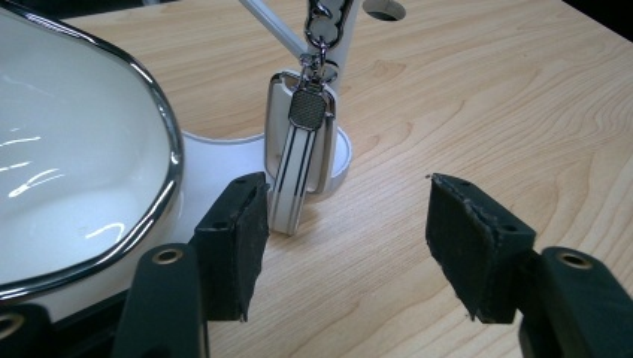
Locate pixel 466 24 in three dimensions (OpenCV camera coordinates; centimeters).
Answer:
(16.8, -17.4, 36.2)

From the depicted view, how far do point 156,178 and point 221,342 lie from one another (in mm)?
92

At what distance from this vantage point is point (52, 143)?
160mm

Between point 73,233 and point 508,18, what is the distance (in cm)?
46.7

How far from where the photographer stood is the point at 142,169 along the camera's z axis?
0.178 m

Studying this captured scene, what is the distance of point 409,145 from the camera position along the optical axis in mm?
250

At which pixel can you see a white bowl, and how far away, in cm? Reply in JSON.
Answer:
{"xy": [67, 157], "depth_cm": 16.6}

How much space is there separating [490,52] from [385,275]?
0.276 m

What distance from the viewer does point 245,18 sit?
31.9 centimetres

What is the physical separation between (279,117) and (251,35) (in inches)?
6.97

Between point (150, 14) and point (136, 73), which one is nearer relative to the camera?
point (136, 73)

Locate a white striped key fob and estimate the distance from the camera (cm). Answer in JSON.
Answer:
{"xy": [299, 160], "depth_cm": 16.4}

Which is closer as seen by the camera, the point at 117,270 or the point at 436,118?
the point at 117,270

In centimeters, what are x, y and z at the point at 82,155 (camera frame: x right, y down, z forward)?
(-12.3, -1.2, 16.9)

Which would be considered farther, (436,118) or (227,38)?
(227,38)

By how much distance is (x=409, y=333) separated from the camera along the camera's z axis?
175mm

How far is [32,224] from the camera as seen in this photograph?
0.538ft

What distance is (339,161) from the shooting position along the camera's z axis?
217mm

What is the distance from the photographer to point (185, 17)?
30.8 cm
